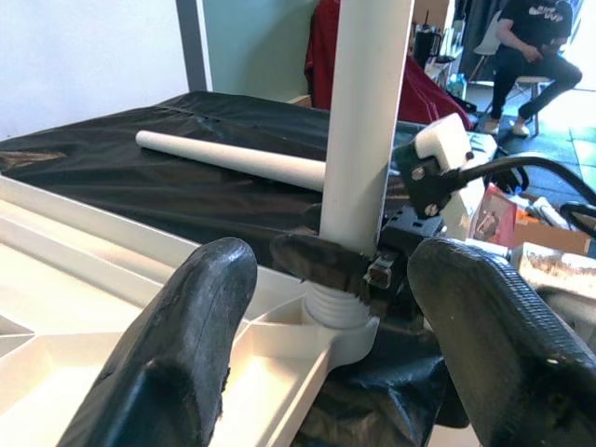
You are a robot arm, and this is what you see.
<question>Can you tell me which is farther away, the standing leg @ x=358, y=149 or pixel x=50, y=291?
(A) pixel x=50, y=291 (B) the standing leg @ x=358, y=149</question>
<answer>A</answer>
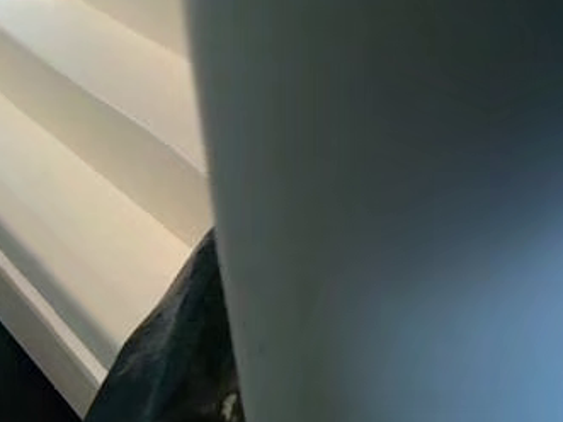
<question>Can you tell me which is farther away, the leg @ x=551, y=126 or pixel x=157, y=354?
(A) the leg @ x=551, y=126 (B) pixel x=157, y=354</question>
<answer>B</answer>
